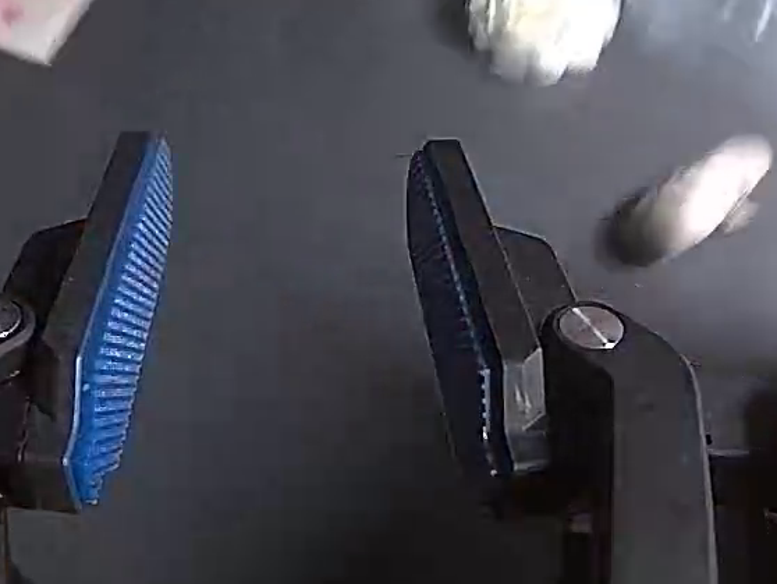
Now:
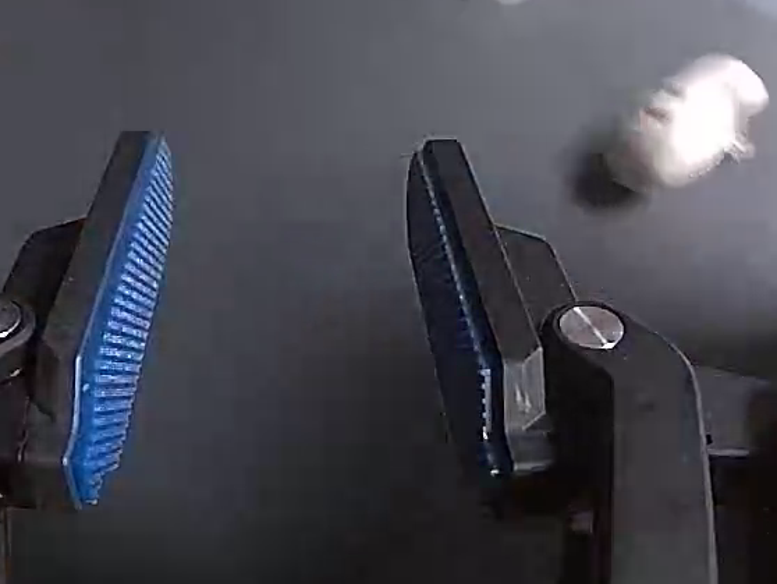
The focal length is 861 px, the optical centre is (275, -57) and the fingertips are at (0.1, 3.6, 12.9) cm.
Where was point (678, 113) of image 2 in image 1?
[700, 180]
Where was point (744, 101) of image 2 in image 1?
[755, 169]
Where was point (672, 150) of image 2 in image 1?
[688, 219]
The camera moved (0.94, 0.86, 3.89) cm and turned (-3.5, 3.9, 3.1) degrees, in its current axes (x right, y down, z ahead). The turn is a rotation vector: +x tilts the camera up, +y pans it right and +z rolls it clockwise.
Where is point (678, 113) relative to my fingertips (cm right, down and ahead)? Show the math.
Match in image 1: (700, 180)
Lens distortion: too large to triangulate
Depth ~ 20.2 cm
Right of the camera ~ 10.4 cm
Down from the camera ~ 4.4 cm
From the fingertips = (right, down, depth) - fingertips = (10.4, 4.4, 20.2) - (0.1, 3.6, 12.9) = (10.3, 0.8, 7.3) cm
Between the fingers? no
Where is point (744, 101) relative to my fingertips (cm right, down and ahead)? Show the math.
Match in image 1: (755, 169)
Lens distortion: too large to triangulate
Depth ~ 20.3 cm
Right of the camera ~ 12.6 cm
Down from the camera ~ 4.2 cm
From the fingertips = (right, down, depth) - fingertips = (12.6, 4.2, 20.3) - (0.1, 3.6, 12.9) = (12.5, 0.6, 7.4) cm
Between the fingers? no
